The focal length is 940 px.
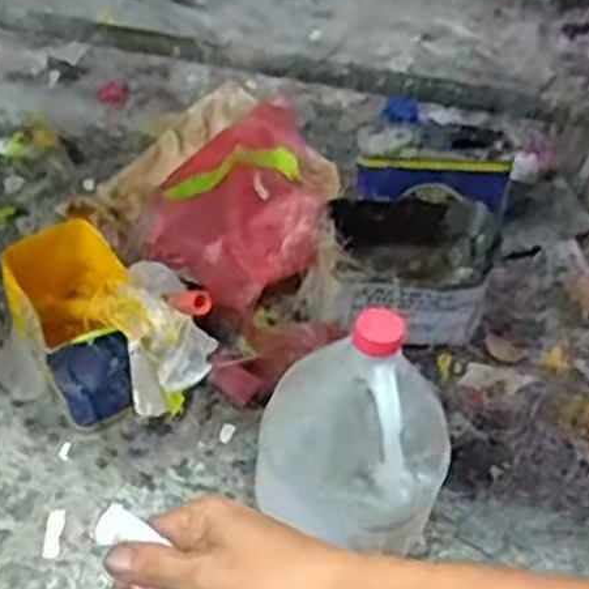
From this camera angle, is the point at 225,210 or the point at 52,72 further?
the point at 52,72

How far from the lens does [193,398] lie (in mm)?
970

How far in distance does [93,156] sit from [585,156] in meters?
0.59

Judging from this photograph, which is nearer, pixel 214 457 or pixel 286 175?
pixel 214 457

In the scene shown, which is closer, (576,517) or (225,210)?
(576,517)

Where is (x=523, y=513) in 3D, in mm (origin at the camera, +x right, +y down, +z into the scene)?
(217, 210, 911)

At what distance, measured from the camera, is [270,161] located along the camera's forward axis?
1.09 meters

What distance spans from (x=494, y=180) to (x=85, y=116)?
0.54 m

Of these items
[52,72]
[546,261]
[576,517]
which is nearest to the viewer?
[576,517]

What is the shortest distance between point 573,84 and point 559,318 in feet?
1.26

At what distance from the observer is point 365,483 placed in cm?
80.1

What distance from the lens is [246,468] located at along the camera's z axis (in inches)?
36.34

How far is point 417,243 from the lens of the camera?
40.88 inches

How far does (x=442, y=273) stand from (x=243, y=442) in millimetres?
275

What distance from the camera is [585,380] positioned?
3.360ft

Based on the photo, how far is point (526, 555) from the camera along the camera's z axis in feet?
2.88

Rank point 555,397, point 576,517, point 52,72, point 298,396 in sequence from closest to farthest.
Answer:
point 298,396, point 576,517, point 555,397, point 52,72

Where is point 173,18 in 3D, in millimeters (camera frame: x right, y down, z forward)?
(-177, -391, 1394)

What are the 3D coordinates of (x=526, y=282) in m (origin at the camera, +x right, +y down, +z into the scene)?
(0.261, -0.010, 1.118)

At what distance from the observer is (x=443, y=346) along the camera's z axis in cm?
104.0

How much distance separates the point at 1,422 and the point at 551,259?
64.3 cm

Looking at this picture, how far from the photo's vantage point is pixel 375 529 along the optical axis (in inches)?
32.15

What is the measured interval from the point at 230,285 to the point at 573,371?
0.37 m
